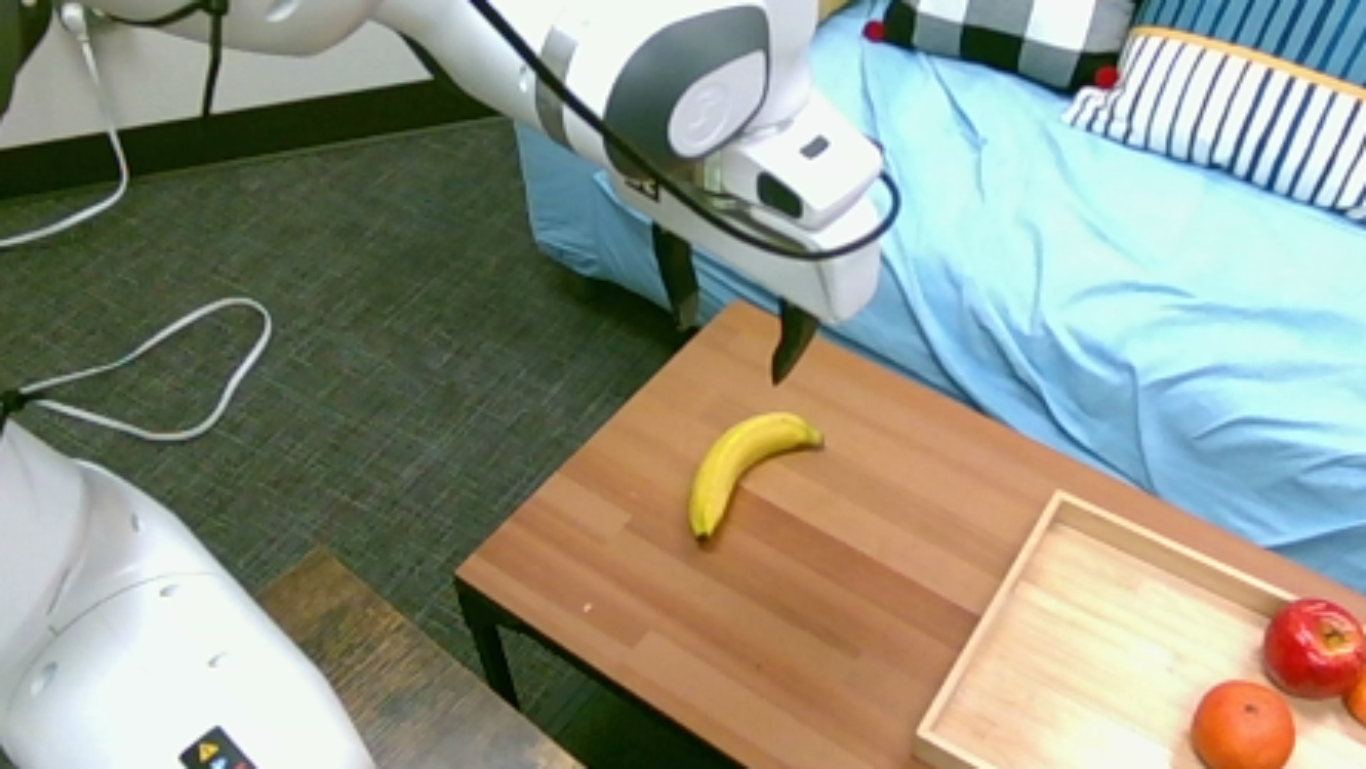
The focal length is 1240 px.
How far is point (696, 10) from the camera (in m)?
0.60
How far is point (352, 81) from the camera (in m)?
0.43
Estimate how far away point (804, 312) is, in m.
0.80
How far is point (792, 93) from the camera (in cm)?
69.6
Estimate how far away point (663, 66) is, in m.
0.59
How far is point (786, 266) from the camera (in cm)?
77.0
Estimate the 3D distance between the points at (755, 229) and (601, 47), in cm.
20.0
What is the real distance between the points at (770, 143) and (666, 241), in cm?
16.7
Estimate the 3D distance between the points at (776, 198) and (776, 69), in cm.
9.0
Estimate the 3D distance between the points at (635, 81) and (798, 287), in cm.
22.1
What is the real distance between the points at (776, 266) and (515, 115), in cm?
20.5
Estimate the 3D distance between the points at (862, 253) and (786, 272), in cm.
5.6
